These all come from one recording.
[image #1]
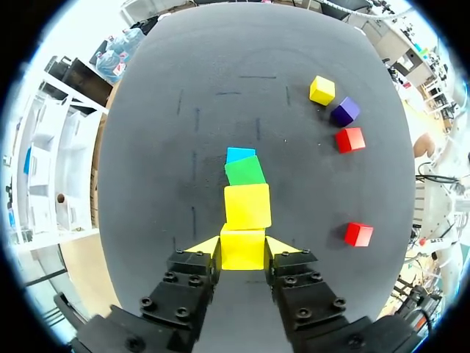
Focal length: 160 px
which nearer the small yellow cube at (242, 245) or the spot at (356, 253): small yellow cube at (242, 245)
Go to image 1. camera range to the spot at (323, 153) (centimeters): 19.1
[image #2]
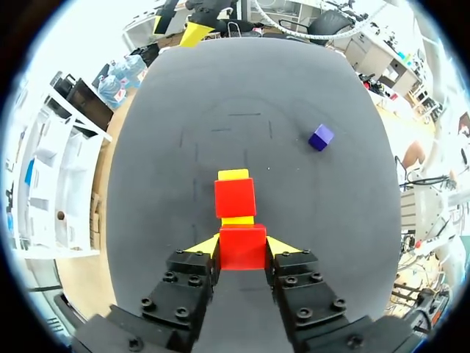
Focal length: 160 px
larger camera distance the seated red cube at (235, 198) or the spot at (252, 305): spot at (252, 305)
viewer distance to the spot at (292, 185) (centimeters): 23.8
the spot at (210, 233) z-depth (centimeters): 22.3
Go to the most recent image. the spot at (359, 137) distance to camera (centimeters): 26.0
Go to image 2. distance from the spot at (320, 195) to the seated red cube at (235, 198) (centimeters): 17.9
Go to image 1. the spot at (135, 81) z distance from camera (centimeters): 21.0
